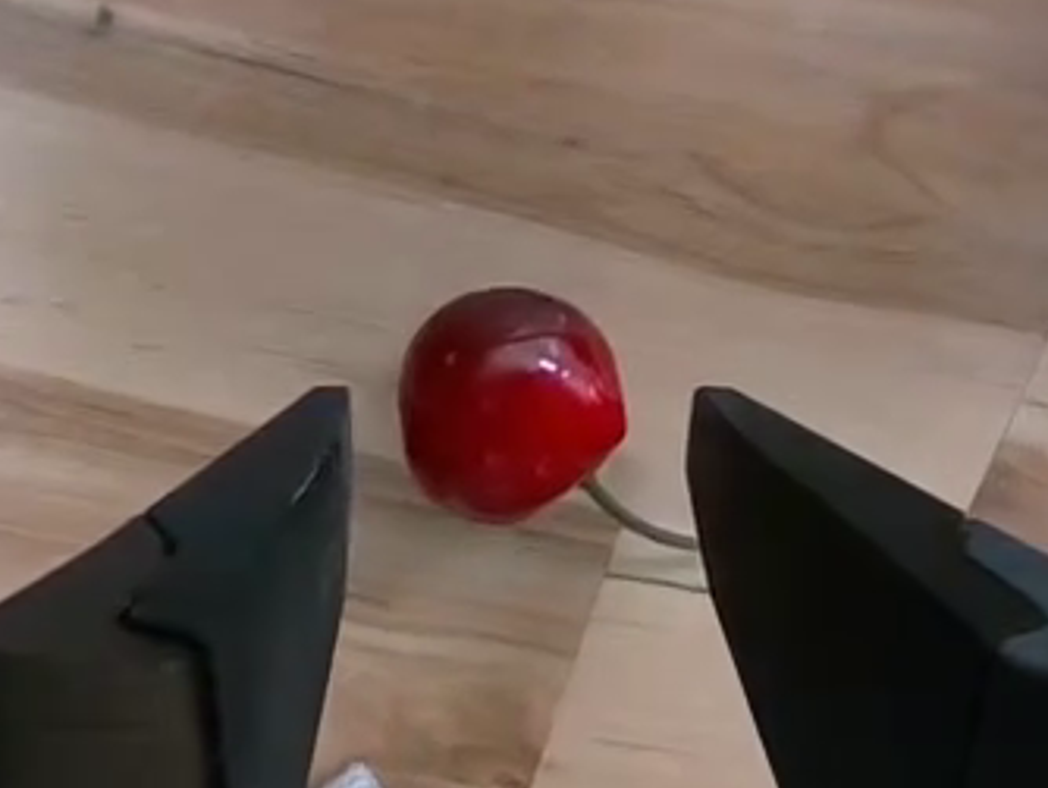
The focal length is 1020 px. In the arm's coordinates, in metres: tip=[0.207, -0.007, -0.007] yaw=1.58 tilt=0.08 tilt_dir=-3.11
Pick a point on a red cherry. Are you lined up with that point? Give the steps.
Red cherry: at (513, 412)
Spot straight below the gripper: (539, 440)
Error right in the picture ~ -0.003 m
Error up in the picture ~ 0.004 m
Picture right, in the arm's axes = (cos(yaw), sin(yaw)) = (cos(1.58), sin(1.58)) = (-0.009, 1.000)
Picture up, in the arm's axes = (-sin(yaw), cos(yaw)) = (-1.000, -0.009)
Move = error right * picture right + error up * picture up = -0.003 * (-0.009, 1.000) + 0.004 * (-1.000, -0.009) = (-0.004, -0.003) m
Target = tip + move = (0.207, -0.007) + (-0.004, -0.003) = (0.203, -0.010) m
Distance to move = sqrt((-0.004)**2 + (-0.003)**2) = 0.005 m
Lined up (within 0.02 m)? 0.005 < 0.02, so yes
